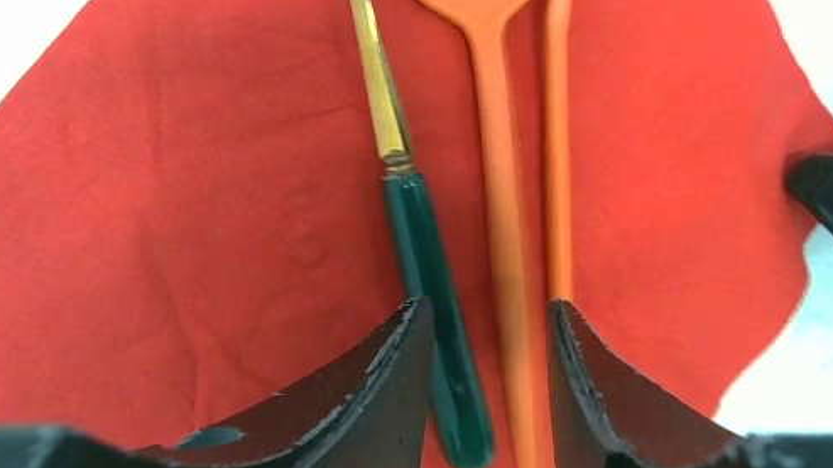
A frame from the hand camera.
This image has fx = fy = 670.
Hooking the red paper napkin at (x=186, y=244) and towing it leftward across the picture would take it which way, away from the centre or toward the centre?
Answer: away from the centre
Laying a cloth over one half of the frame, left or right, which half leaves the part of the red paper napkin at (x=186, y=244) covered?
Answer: left
